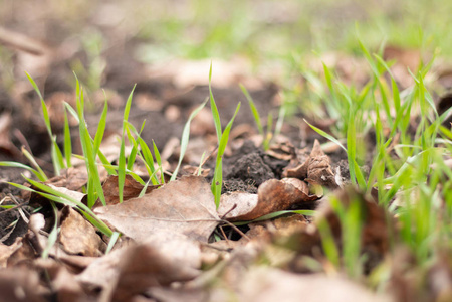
[request] How much does the young grass seedling located at (x=220, y=143) measure along its longest side, in inches?
[reply] Roughly 2.8 inches.
[request] Hey, how wide's the young grass seedling located at (x=220, y=143), in inches?
[reply] Roughly 0.2 inches.
[request] What's the spatial distance between the dried plant debris located at (x=167, y=211) and the young grass seedling located at (x=220, y=143), in inches?
[reply] Roughly 1.7 inches.
[request] Work out how far the dried plant debris located at (x=167, y=211) is from the camera's viewpoint. In inches, please.
[reply] Roughly 12.4 inches.
